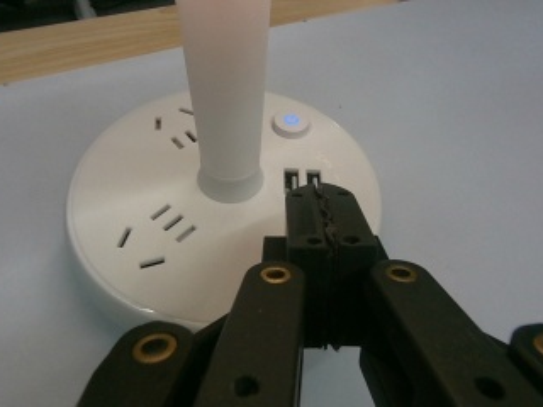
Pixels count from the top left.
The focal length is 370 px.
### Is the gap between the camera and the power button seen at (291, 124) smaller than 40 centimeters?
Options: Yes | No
Yes

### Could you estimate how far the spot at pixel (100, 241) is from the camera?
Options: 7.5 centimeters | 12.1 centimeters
12.1 centimeters

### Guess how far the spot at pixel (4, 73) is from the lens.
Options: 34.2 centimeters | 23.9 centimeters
23.9 centimeters

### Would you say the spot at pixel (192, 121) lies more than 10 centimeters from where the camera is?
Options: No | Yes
Yes

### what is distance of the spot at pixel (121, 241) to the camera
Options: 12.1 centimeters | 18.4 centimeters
12.1 centimeters

